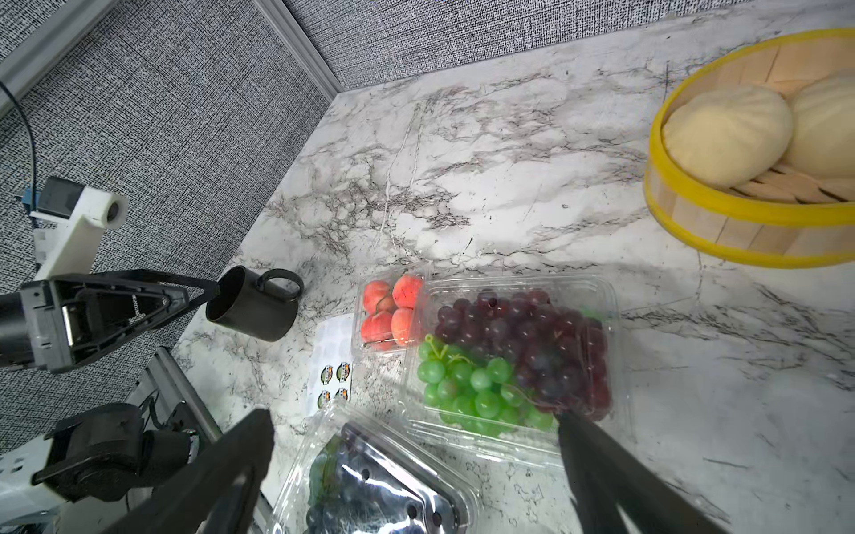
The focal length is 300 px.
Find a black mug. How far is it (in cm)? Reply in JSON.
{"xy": [252, 305], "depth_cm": 43.5}
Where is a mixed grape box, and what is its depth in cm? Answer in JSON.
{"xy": [513, 352], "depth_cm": 23.4}
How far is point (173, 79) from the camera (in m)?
0.63
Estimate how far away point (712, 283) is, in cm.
24.9
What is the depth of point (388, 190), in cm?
52.6
